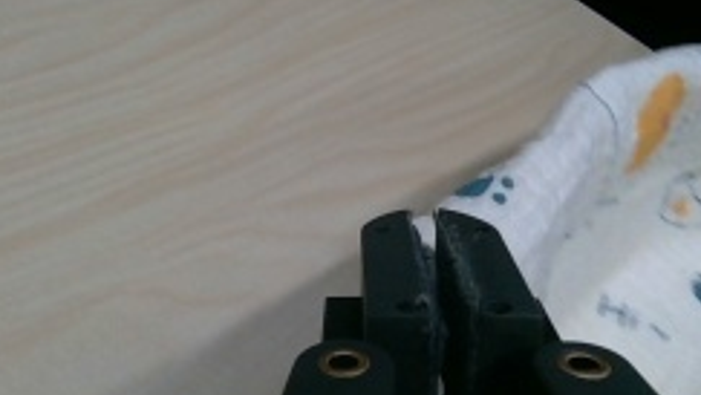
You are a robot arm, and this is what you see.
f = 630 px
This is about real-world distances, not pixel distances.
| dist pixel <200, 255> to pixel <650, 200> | 17.5 cm. |
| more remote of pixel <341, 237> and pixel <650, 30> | Pixel <650, 30>. |
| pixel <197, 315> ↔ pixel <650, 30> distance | 38.1 cm. |
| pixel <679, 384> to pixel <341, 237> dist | 12.1 cm. |
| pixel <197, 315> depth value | 17.6 cm. |
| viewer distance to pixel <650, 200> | 24.6 cm. |
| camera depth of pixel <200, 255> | 19.1 cm. |
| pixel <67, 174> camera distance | 20.0 cm. |
